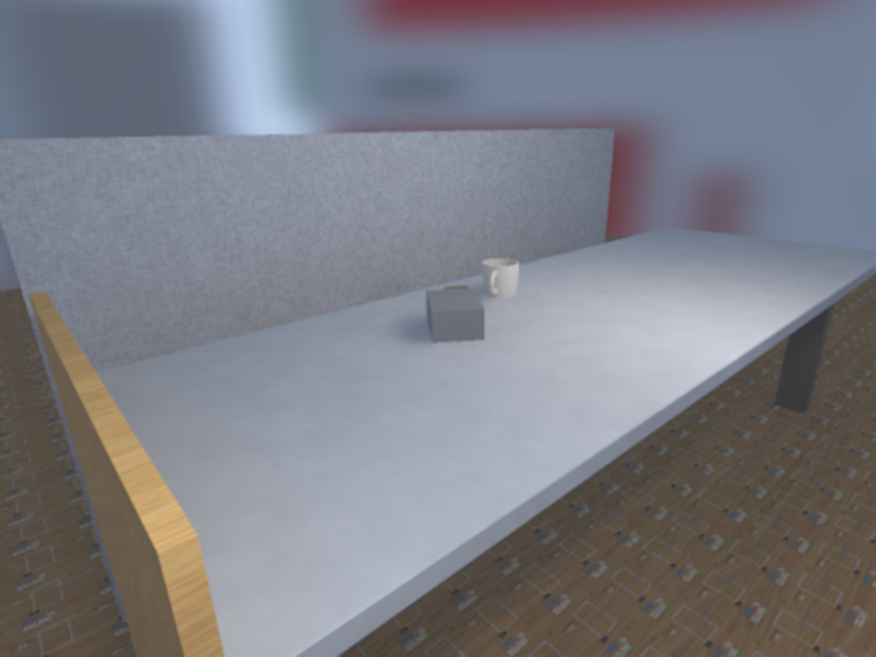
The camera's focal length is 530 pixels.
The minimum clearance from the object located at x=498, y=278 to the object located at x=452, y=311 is 9.0 centimeters.
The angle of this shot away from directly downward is 70 degrees.
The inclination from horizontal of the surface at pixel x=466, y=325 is 90 degrees.
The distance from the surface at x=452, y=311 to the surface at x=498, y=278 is 27.0 centimeters.
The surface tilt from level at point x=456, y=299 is 0 degrees.
